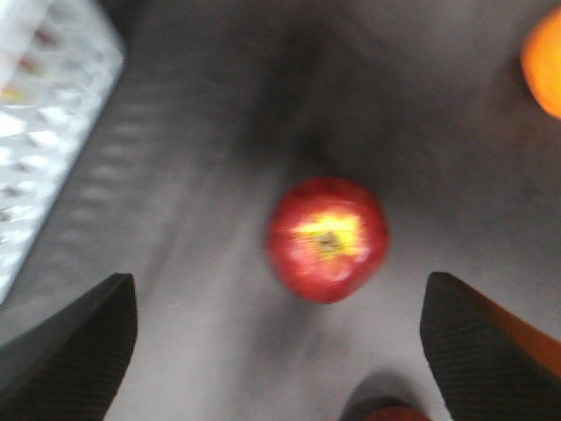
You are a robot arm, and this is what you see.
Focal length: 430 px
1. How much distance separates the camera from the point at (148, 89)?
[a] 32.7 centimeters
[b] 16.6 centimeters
[a] 32.7 centimeters
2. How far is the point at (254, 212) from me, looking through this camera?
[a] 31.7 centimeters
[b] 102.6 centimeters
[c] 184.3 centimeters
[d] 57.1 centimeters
[a] 31.7 centimeters
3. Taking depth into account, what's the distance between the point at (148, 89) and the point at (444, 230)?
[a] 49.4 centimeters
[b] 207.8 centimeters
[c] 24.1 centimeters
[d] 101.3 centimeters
[c] 24.1 centimeters
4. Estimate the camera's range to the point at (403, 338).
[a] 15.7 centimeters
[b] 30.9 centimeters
[b] 30.9 centimeters
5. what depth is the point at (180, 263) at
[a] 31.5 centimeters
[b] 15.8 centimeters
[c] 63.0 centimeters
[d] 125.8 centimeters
[a] 31.5 centimeters
